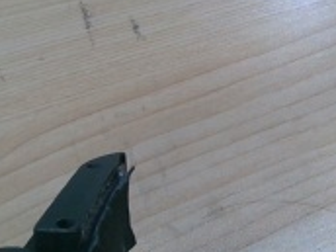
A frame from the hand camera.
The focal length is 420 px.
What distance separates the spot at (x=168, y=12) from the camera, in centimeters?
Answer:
20.6 centimeters
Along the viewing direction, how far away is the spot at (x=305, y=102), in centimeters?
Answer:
16.3 centimeters
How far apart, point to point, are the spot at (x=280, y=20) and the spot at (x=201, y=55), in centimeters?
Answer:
4.1 centimeters
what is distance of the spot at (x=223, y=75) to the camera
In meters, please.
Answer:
0.177 meters
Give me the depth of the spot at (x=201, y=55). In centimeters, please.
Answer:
18.5 centimeters
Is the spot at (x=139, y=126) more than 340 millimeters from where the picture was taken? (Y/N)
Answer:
N
